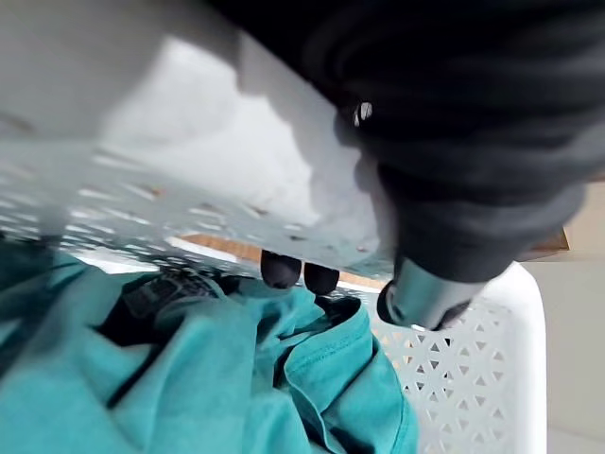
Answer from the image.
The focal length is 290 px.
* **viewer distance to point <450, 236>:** 2.4 inches
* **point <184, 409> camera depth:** 3.9 inches
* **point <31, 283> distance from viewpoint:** 4.5 inches
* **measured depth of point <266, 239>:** 3.5 inches
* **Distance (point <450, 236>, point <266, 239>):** 2.0 inches
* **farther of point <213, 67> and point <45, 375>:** Point <45, 375>
